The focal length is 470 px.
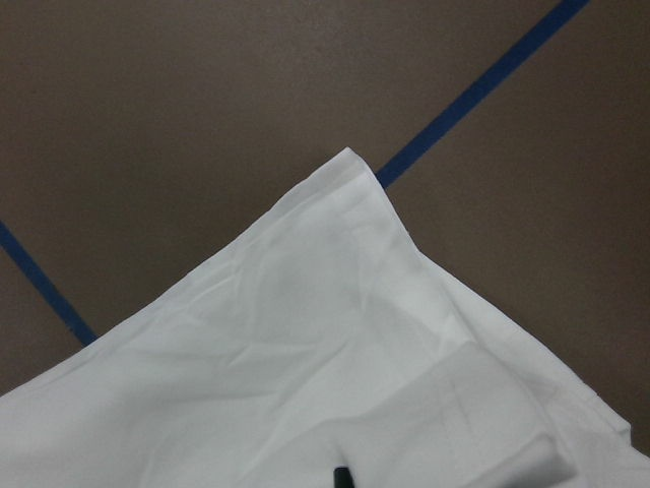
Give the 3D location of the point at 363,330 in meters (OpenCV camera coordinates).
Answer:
(0.020, 0.047, 0.249)

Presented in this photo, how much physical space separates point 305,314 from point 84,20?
219mm

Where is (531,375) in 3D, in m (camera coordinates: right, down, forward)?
(0.104, 0.067, 0.238)

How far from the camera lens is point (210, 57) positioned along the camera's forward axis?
0.269m

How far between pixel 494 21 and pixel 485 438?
0.207 metres

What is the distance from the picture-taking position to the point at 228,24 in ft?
0.880

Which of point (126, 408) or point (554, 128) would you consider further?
point (126, 408)

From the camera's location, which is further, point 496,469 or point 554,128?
point 554,128

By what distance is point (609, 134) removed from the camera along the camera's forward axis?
23.8 cm

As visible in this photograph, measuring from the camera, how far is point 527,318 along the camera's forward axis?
0.789 feet

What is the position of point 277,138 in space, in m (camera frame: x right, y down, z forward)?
(-0.027, -0.058, 0.262)

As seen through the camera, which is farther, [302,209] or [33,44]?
[33,44]

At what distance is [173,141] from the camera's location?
27.0 centimetres

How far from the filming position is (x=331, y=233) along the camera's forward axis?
25.1cm

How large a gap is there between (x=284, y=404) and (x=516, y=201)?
16.3 centimetres

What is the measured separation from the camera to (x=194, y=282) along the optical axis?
0.857 feet

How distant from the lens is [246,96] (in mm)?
265

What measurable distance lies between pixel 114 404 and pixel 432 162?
0.221 meters

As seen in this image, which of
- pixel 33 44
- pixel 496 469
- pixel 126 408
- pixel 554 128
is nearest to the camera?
pixel 496 469

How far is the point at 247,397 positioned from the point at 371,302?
3.37 inches

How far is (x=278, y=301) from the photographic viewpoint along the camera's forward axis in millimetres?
254

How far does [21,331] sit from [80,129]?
0.413ft

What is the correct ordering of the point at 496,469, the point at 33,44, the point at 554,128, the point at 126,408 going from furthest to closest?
the point at 33,44, the point at 126,408, the point at 554,128, the point at 496,469
